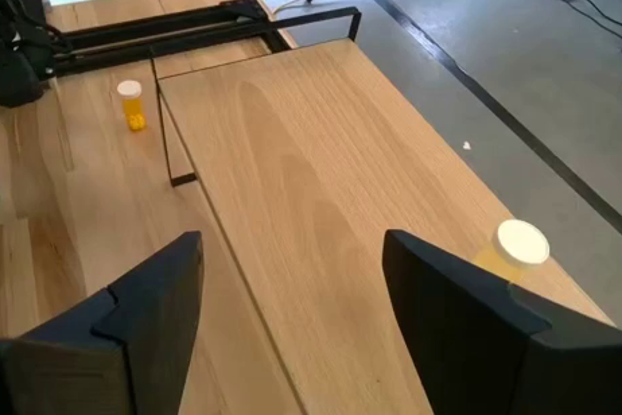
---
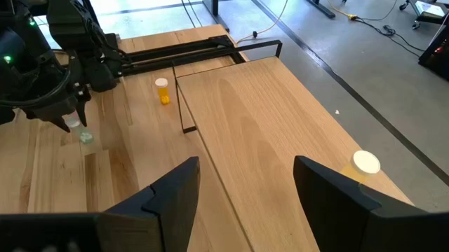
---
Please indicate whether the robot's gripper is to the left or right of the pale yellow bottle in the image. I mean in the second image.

left

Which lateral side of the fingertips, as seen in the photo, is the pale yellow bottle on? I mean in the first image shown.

right

